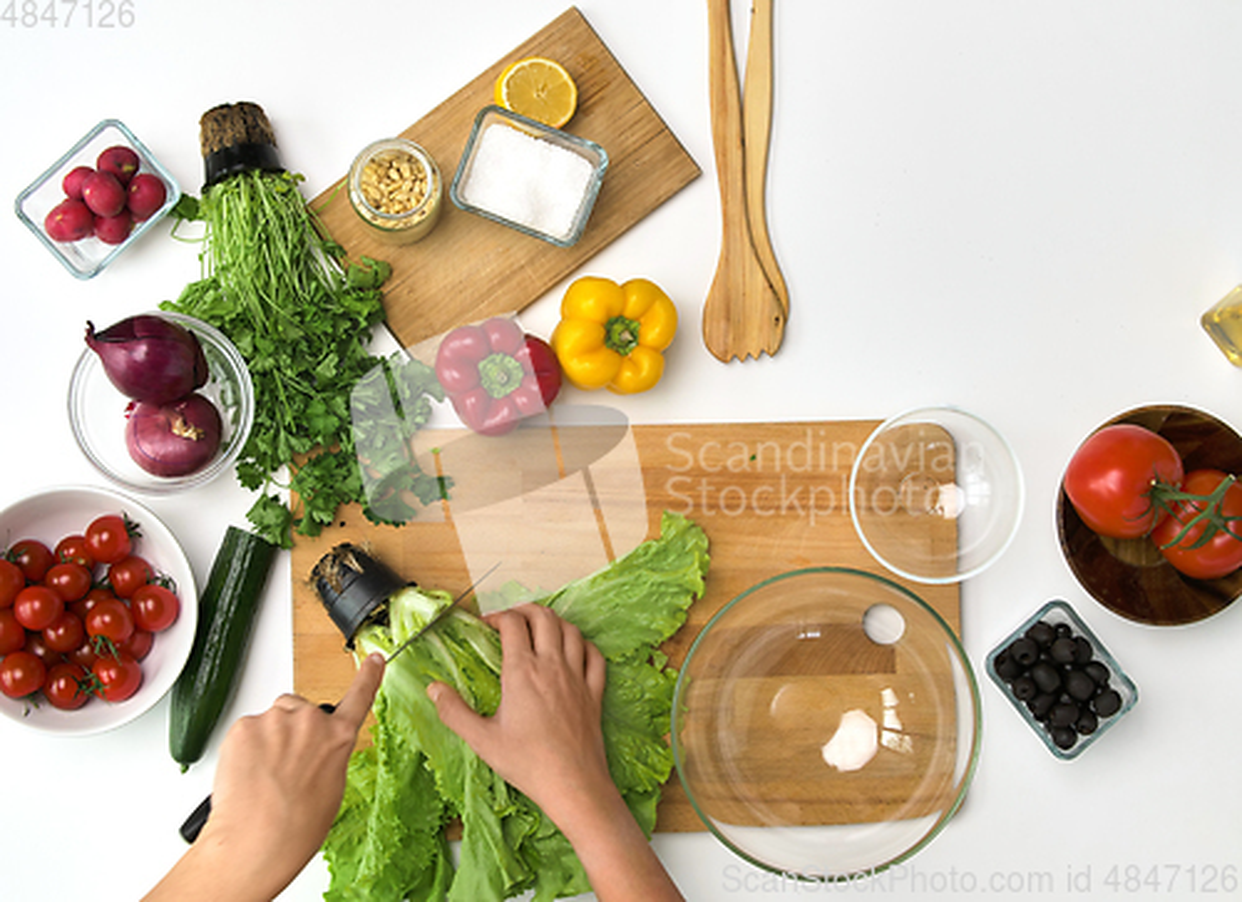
The cucumber, length end to end?
1) 16.6 centimetres
2) 8.2 centimetres
1
Width of the glass bowl of red onion @ [160, 403] please.
1) 4.2 centimetres
2) 12.2 centimetres
3) 7.1 centimetres
2
i need the depth for the clear glass bowl @ [825, 724]
1) 39.4 centimetres
2) 19.4 centimetres
3) 80.0 centimetres
3
